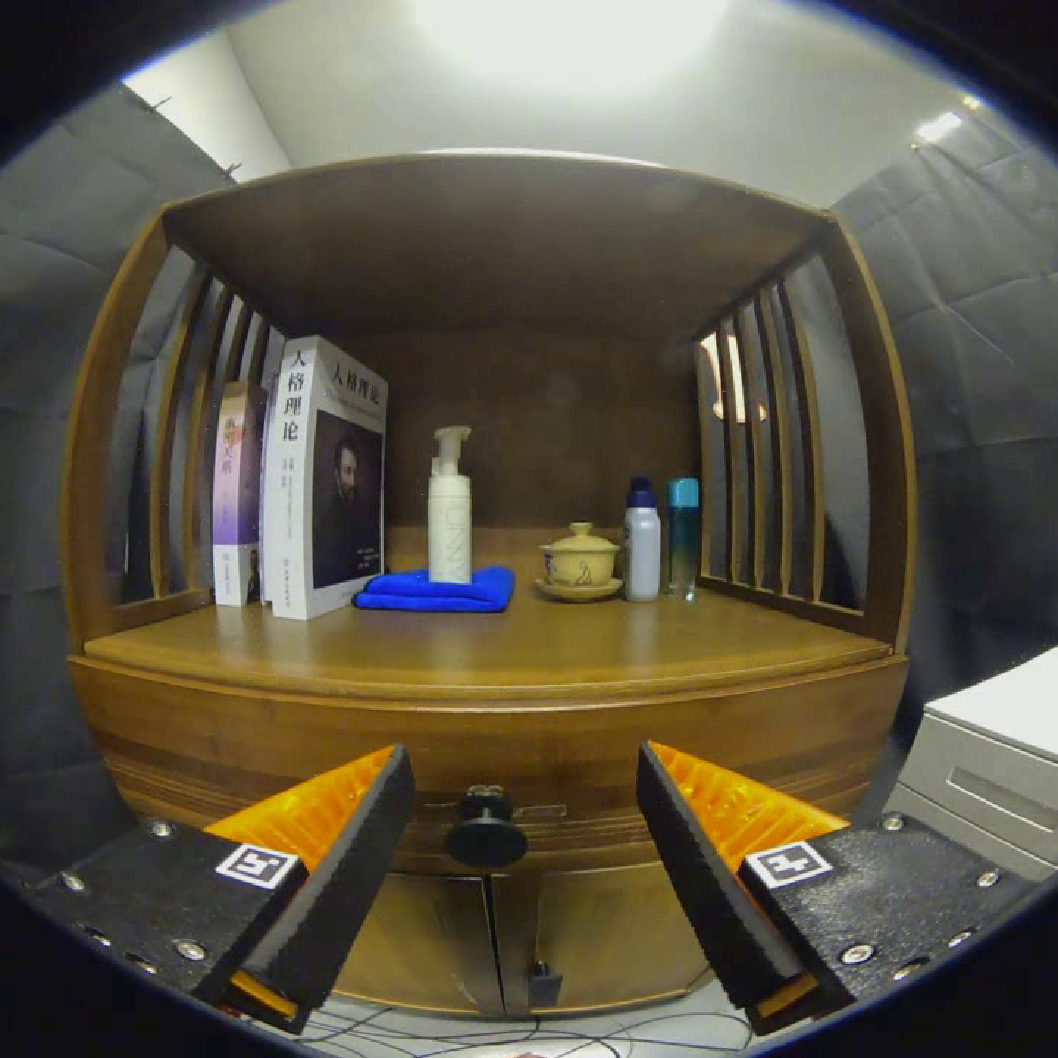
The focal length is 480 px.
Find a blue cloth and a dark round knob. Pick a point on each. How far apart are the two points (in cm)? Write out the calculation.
Blue cloth: at (397, 589), depth ~ 41.8 cm
Dark round knob: at (488, 842), depth ~ 17.9 cm
Difference in the image plane ~ 14.7 cm
Depth difference = 41.8 - 17.9 = 23.9 cm
Total distance = sqrt(difference in the image plane**2 + depth difference**2) = sqrt(14.7**2 + 23.9**2) = 28.1 cm
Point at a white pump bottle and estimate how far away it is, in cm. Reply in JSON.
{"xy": [448, 487], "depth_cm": 46.3}
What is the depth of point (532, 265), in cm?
38.7
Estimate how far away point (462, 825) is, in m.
0.181
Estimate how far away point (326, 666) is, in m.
0.246
